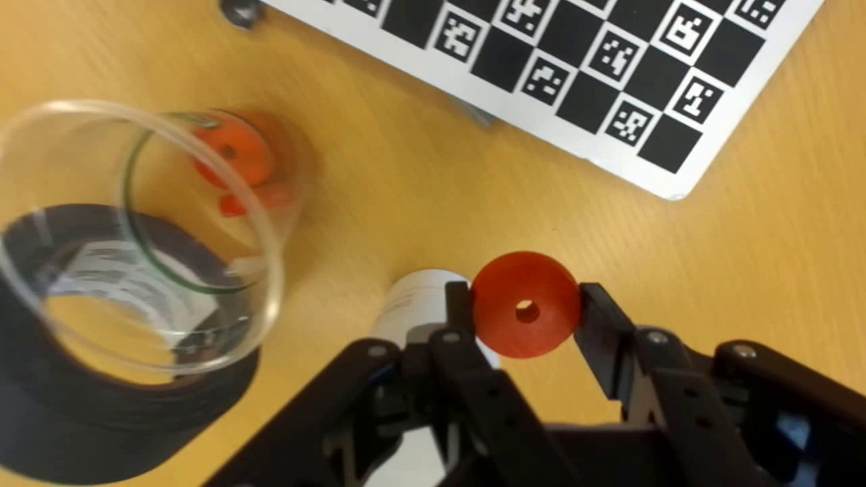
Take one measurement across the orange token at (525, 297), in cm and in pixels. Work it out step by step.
Actual size ≈ 3.5 cm
Opposite edges: (523, 251), (529, 357)
Size in the image = √((529 - 523)² + (357 - 251)²) = 106 px
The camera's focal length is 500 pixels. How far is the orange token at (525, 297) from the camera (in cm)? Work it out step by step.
Depth = focal length × actual size / size in the image = 500 × 3.5 / 106 = 16.5 cm
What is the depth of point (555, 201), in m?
0.25
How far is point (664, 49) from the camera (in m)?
0.20
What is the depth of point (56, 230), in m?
0.22
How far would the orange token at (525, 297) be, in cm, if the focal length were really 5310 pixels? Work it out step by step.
Depth = focal length × actual size / size in the image = 5310 × 3.5 / 106 = 175.3 cm
